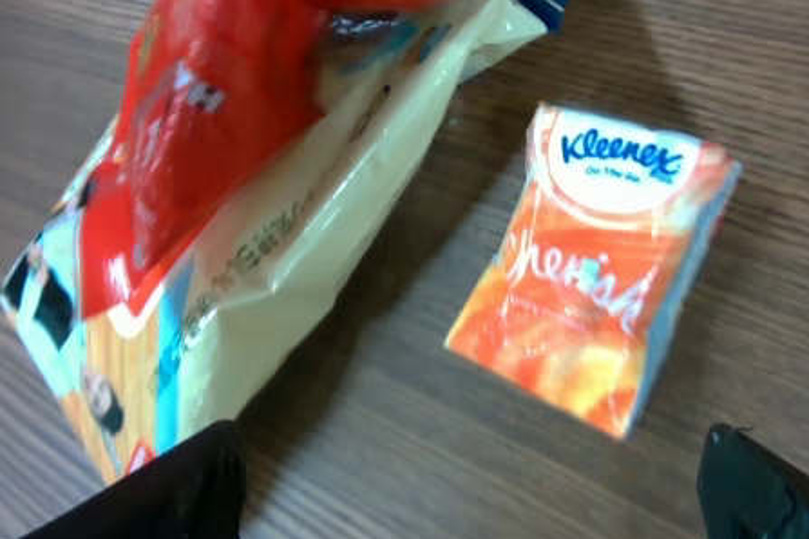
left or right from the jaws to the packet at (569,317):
right
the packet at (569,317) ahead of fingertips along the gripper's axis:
0.049 meters
